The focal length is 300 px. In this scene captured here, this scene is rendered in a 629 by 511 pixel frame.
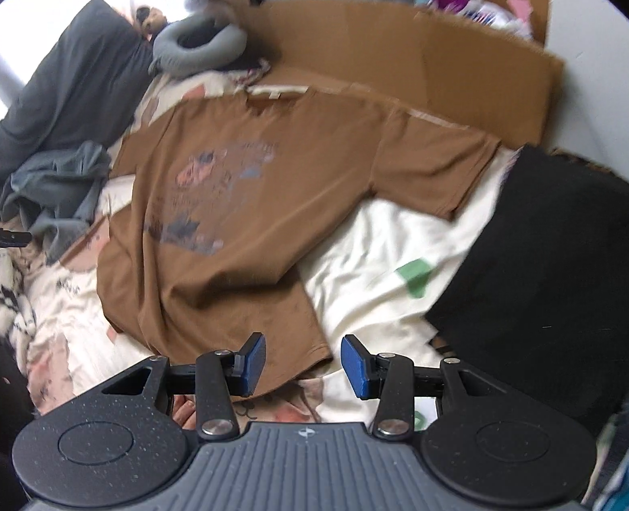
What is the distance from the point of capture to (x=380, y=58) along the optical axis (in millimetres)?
509

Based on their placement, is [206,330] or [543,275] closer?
[543,275]

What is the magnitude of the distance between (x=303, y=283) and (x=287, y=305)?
36 millimetres

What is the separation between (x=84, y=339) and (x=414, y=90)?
31.18 inches

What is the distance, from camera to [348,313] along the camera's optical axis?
0.34 m

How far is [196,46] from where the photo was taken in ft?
2.23

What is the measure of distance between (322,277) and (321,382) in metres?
0.13

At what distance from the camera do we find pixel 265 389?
0.30 m

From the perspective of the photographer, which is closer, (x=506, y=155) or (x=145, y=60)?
(x=506, y=155)

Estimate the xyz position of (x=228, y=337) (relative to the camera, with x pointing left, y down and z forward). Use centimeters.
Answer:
(10.5, 9.9, 34.8)

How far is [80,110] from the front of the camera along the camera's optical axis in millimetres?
623

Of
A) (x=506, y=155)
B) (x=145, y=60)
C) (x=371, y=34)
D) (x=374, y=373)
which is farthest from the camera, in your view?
(x=145, y=60)

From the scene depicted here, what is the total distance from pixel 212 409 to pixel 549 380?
301 millimetres

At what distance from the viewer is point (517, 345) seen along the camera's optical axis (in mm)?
227

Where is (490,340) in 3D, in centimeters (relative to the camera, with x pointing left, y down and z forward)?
(-16.8, 7.9, 24.3)

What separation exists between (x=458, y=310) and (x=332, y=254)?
0.18m

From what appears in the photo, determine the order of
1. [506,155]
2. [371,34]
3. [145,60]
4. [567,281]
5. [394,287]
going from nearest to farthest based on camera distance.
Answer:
[567,281] → [394,287] → [506,155] → [371,34] → [145,60]

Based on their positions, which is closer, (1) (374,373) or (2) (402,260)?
(1) (374,373)

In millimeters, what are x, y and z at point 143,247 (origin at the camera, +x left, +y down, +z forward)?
(284, -16, 444)

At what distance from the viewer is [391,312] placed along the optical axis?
33.0 cm

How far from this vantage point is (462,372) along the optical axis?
0.256 ft

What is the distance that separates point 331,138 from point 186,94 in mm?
472

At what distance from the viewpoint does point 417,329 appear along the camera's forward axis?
1.006 feet
